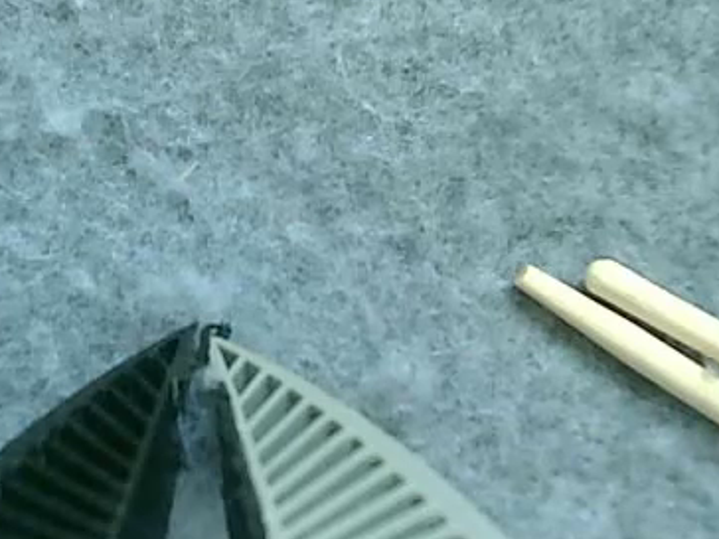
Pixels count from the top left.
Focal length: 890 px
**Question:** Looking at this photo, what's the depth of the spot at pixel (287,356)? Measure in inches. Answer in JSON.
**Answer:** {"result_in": 5.4}

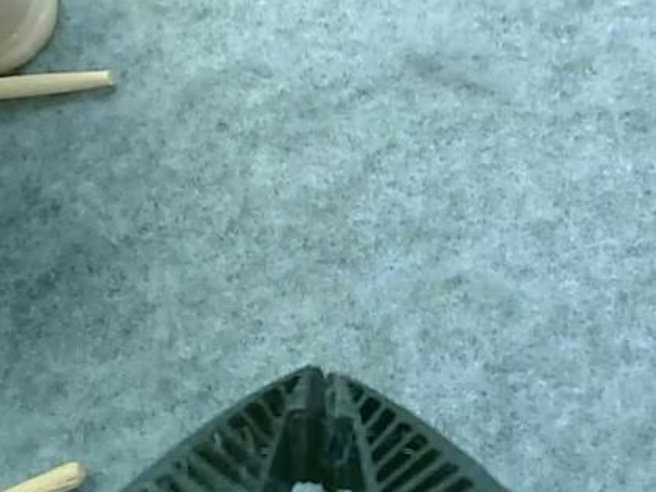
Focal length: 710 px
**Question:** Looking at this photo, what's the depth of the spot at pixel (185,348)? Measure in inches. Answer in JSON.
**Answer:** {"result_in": 6.7}

